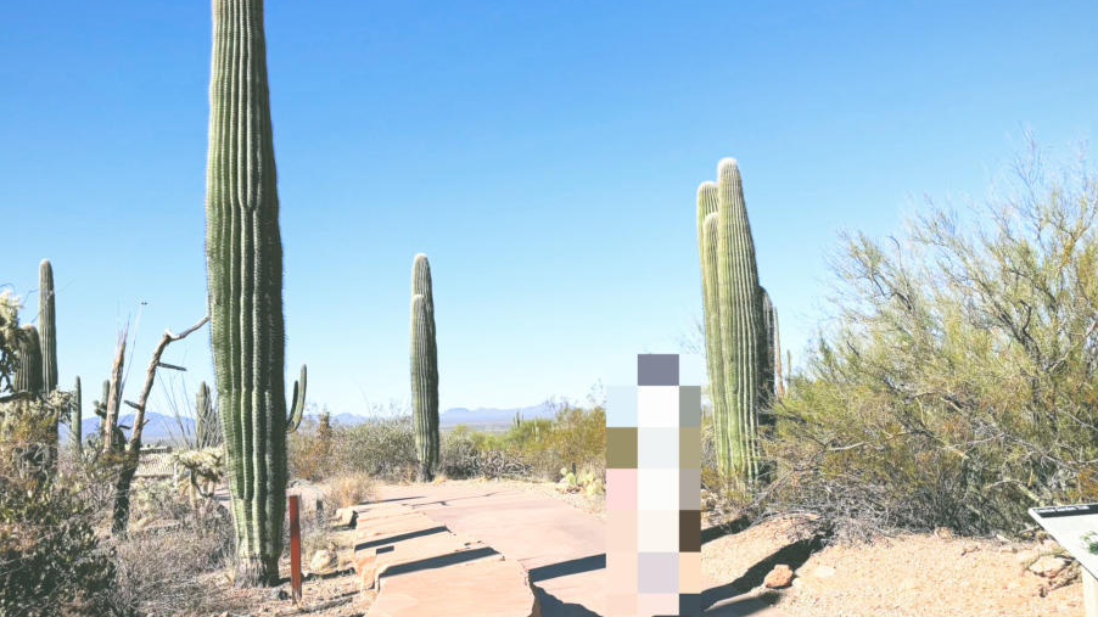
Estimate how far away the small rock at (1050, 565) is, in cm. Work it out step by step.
Edge pixels: (1032, 564), (1063, 569)
True span ≈ 21.8 cm
Span in the image = √((1063 - 1032)² + (569 - 564)²) = 31 px
Focal length ≈ 850 px
Depth = focal length × true span / span in the image = 850 × 21.8 / 31 = 597.7 cm
